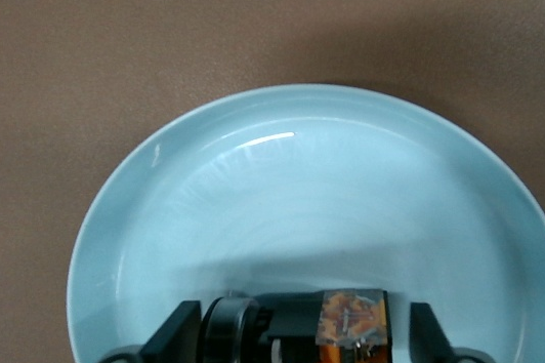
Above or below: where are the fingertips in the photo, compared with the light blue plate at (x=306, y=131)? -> The fingertips appear below the light blue plate at (x=306, y=131) in the photo.
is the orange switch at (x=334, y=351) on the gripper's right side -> yep
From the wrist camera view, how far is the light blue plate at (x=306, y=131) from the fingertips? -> About 82 millimetres from the light blue plate at (x=306, y=131).
